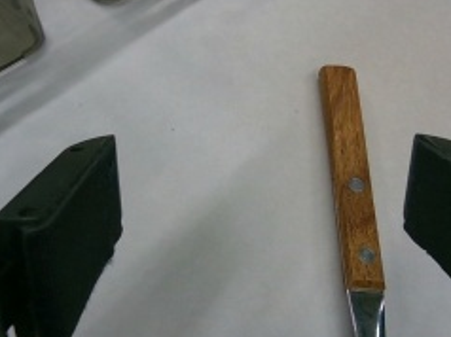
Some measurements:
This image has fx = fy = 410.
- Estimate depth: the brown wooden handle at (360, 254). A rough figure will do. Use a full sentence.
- From the lens, the brown wooden handle at (360, 254) is about 6 inches away.
